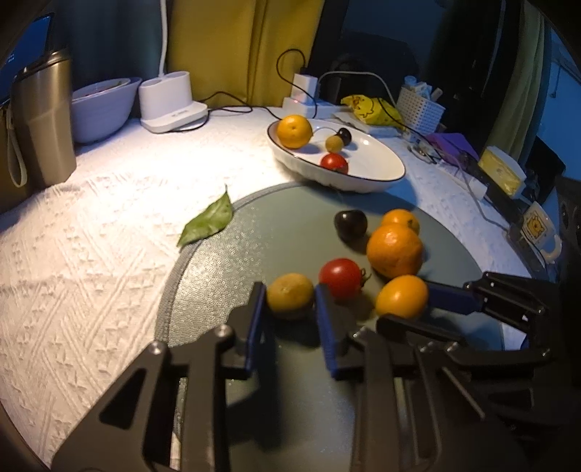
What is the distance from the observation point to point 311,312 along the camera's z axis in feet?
0.438

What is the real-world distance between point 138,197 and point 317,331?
0.614 ft

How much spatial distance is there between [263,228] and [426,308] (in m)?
0.148

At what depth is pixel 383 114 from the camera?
0.367m

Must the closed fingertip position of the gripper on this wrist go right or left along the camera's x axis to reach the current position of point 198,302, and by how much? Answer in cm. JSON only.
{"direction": "left", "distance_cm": 5.4}

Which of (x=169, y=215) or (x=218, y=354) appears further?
(x=169, y=215)

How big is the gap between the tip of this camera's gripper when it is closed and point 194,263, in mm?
66

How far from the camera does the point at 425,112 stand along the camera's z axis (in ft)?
1.325

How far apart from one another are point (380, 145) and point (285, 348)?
0.984 ft

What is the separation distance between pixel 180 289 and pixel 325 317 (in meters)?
0.091

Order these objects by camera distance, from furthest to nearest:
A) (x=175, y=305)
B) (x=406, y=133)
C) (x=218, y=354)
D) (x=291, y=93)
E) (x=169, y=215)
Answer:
(x=406, y=133)
(x=291, y=93)
(x=169, y=215)
(x=175, y=305)
(x=218, y=354)

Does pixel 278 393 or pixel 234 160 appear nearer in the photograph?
pixel 278 393

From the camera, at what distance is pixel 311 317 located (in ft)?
0.431

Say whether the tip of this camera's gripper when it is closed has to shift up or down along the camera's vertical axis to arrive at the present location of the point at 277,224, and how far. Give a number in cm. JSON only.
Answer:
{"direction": "up", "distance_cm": 4.3}

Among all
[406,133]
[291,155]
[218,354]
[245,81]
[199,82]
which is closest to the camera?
[218,354]

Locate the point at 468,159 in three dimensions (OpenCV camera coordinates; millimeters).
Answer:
(403, -169, 356)

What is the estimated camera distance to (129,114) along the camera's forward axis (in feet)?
0.908

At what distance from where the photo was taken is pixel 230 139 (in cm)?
27.6

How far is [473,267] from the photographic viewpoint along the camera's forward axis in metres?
0.192

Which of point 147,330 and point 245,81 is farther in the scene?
point 245,81

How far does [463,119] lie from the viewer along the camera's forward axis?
2.309ft

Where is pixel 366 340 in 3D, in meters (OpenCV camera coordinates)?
(0.028, 0.039, 0.071)

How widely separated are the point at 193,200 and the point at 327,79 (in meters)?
0.397

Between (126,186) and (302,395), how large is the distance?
232 mm

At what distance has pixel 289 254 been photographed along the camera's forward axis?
0.529 ft

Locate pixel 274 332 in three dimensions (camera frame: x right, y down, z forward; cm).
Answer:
(-0.9, 5.7, 12.1)

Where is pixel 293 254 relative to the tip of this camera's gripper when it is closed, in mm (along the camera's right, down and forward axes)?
(4, -20, 31)
